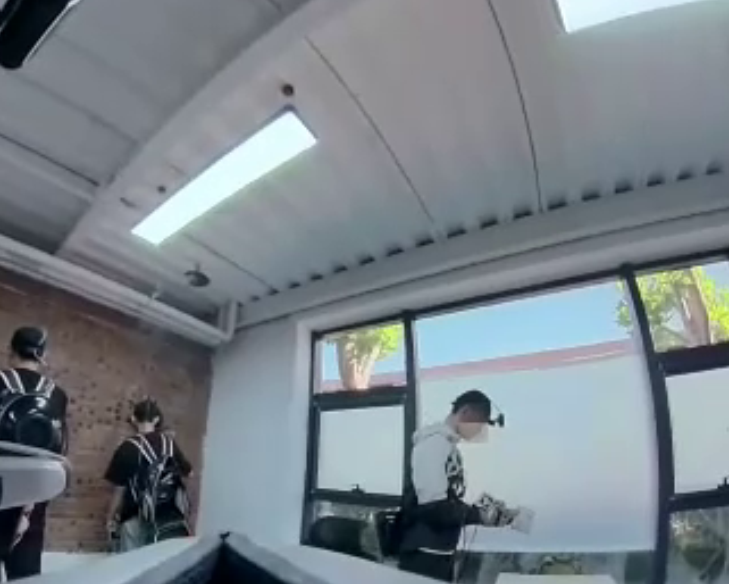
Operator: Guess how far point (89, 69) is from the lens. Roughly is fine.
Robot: 135 centimetres.
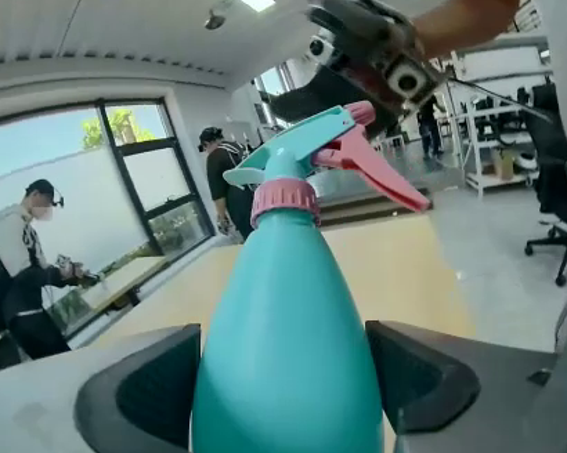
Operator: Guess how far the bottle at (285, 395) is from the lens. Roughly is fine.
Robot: 6 centimetres.
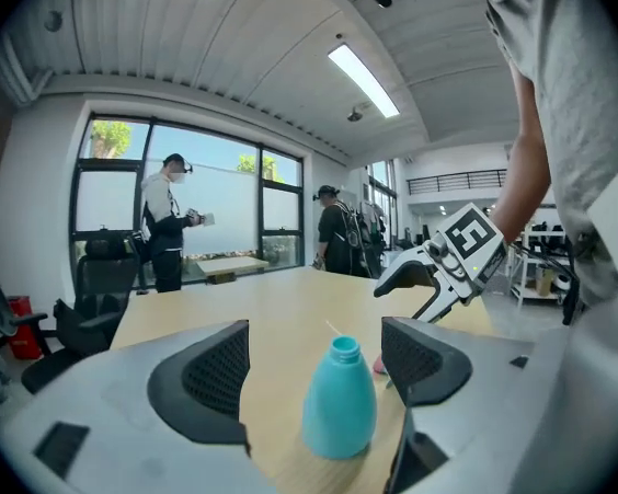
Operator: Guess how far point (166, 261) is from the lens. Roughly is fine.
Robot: 97 centimetres.
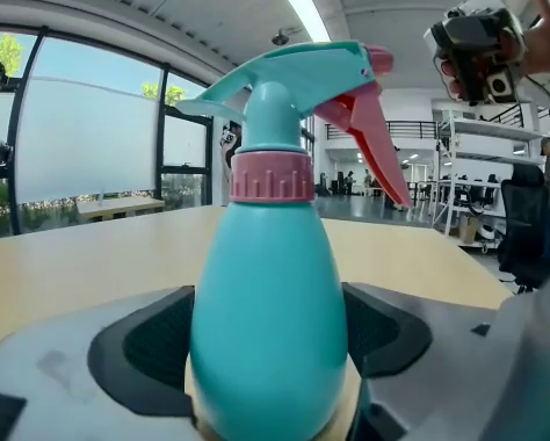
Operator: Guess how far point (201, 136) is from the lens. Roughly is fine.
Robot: 241 centimetres.
